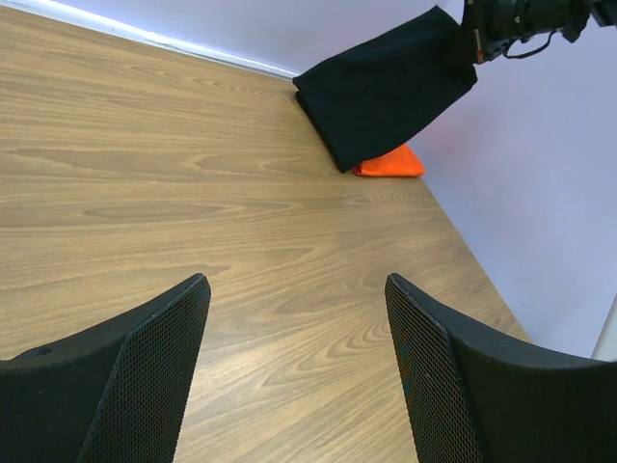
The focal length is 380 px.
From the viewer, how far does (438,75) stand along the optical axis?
612 mm

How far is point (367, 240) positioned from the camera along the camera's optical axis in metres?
0.603

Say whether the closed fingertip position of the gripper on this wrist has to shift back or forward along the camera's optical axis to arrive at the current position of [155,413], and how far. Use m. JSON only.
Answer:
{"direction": "back", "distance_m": 0.049}

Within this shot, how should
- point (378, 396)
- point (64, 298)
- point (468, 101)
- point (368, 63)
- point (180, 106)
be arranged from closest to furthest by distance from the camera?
1. point (64, 298)
2. point (378, 396)
3. point (180, 106)
4. point (368, 63)
5. point (468, 101)

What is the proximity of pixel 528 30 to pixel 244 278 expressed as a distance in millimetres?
471

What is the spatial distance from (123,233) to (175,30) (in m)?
0.417

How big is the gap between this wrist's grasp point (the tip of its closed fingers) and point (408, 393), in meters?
0.058

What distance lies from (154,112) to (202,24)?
0.238 m

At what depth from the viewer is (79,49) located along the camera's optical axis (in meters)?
0.477

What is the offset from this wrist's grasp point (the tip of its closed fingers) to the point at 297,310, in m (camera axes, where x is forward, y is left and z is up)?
(0.294, 0.010, -0.070)

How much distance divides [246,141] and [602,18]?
1.510ft

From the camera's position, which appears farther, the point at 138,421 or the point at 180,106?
the point at 180,106

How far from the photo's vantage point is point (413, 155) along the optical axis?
2.822ft

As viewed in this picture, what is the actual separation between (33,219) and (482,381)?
0.384 m

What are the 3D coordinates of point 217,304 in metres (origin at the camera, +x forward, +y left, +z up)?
(0.389, 0.097, -0.069)

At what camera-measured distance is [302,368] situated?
40.3 cm

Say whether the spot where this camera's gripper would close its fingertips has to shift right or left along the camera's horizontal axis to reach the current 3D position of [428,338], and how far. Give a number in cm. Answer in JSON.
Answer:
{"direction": "right", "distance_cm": 3.6}

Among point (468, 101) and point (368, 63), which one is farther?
point (468, 101)

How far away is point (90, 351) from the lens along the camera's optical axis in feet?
0.249

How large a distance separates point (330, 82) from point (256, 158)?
0.236m

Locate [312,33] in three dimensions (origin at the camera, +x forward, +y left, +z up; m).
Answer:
(0.745, -0.003, 0.405)

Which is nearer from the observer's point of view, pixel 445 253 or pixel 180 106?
pixel 180 106

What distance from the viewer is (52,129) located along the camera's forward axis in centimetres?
39.0

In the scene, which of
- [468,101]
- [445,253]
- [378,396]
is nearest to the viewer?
[378,396]

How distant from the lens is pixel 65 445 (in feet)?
0.221

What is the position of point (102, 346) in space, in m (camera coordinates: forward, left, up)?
(0.079, 0.044, -0.023)

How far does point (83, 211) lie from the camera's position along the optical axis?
36.1 centimetres
